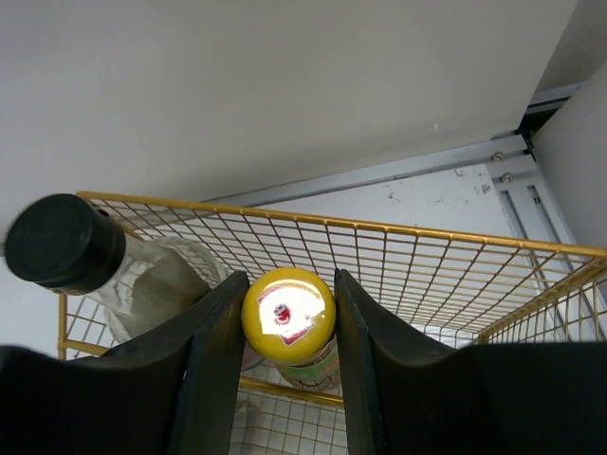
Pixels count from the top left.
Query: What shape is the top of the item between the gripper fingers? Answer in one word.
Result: round
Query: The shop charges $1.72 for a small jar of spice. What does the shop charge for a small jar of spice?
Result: It charges $1.72 for the jar.
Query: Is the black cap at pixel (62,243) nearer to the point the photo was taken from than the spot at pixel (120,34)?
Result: yes
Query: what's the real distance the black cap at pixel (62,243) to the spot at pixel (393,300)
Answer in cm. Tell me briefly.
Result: 31.7 centimetres or so.
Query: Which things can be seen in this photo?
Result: wire basket, two lidded containers, gripper fingers, metal rails
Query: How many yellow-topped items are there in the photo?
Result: just one
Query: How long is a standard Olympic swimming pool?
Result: 50 metres
